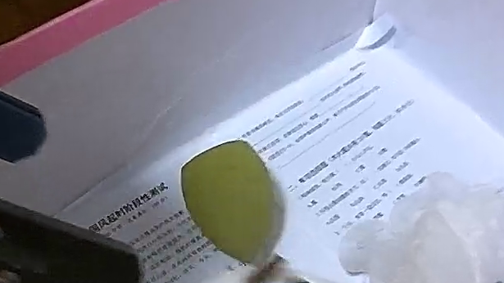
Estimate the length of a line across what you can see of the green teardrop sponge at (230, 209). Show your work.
Real size ≈ 4.0 cm
Edges: (200, 229), (276, 180)
Apparent size = √((276 - 200)² + (229 - 180)²) = 90 px
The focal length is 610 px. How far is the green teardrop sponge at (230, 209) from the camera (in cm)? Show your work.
Depth = focal length × real size / apparent size = 610 × 4.0 / 90 = 27.1 cm
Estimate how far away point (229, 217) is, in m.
0.259
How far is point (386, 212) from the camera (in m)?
0.279
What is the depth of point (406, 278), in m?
0.207
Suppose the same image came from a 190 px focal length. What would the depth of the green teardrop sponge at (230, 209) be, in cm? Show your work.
Depth = focal length × real size / apparent size = 190 × 4.0 / 90 = 8.4 cm
